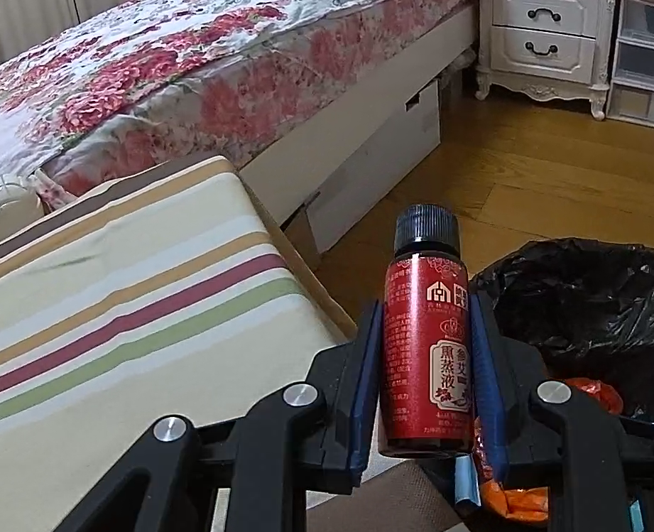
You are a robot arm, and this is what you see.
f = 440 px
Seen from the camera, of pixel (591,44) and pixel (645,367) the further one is pixel (591,44).
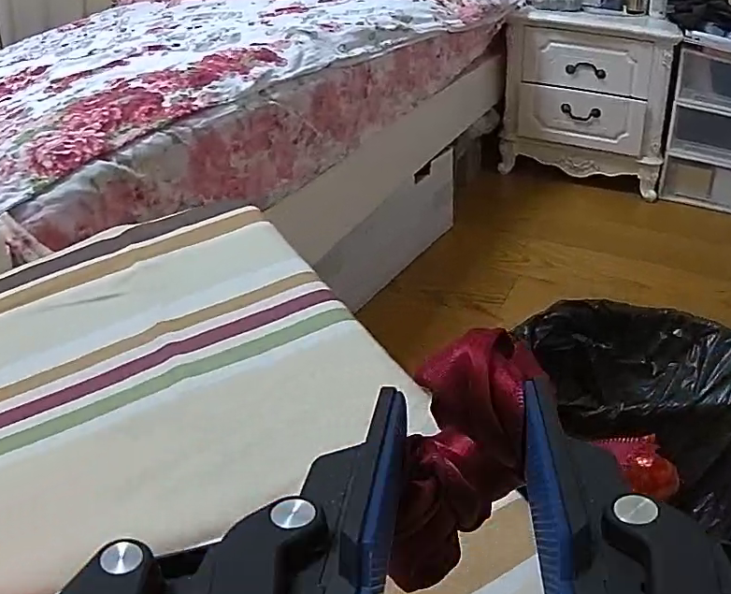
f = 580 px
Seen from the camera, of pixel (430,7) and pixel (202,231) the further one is pixel (430,7).
